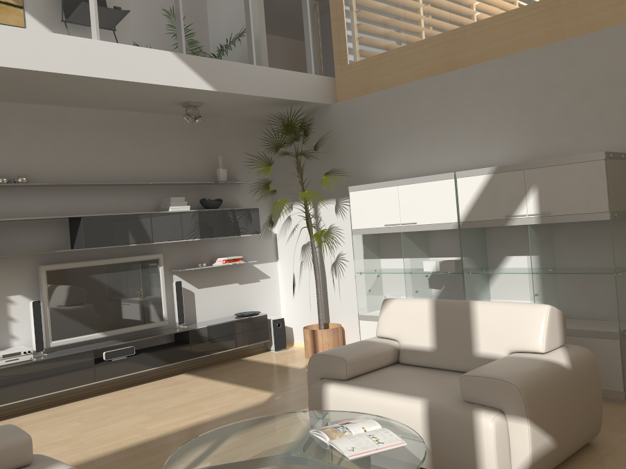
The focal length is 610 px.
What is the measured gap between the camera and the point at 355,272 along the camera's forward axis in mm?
6005

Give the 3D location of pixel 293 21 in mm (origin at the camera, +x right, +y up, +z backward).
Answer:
(-384, 4150, -11893)

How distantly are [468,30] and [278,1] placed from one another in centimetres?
609

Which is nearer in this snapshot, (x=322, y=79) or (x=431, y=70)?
(x=431, y=70)

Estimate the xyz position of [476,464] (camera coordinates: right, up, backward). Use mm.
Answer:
(801, -1130, -3039)

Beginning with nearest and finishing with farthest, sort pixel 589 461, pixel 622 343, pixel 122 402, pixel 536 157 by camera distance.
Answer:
pixel 589 461 → pixel 622 343 → pixel 536 157 → pixel 122 402

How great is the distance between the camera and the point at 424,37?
19.2 feet

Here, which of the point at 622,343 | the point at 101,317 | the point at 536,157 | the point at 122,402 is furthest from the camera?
the point at 101,317

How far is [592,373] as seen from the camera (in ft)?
11.5

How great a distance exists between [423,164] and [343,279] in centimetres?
161

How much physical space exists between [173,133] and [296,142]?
141cm

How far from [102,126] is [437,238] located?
134 inches

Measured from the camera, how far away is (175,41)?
7.86 meters

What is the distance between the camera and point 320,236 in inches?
244

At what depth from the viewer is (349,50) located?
6.53 metres

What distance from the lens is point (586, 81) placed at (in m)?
4.69

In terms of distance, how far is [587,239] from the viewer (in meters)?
4.78

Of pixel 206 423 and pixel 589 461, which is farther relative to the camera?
pixel 206 423

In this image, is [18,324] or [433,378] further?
[18,324]

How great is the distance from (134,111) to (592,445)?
16.3 ft

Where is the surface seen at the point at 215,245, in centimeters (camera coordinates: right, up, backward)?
(-108, -13, -683)

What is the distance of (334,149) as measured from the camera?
6.64 meters

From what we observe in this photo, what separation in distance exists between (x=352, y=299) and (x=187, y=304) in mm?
1760
